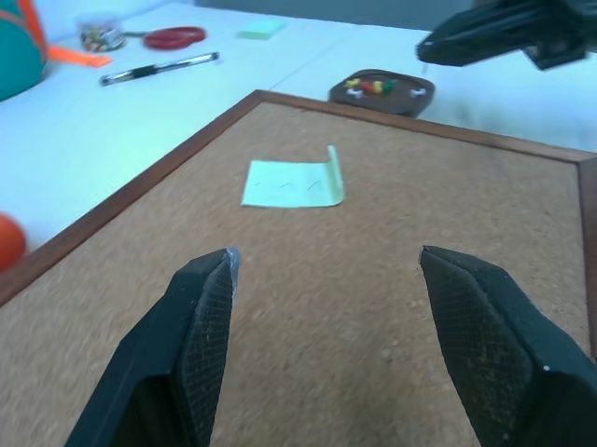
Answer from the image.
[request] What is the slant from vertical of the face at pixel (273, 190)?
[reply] 90 deg.
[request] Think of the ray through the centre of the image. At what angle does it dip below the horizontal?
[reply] 42 deg.
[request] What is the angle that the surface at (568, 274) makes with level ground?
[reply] 1 deg.
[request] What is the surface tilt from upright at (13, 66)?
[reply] 8 deg.
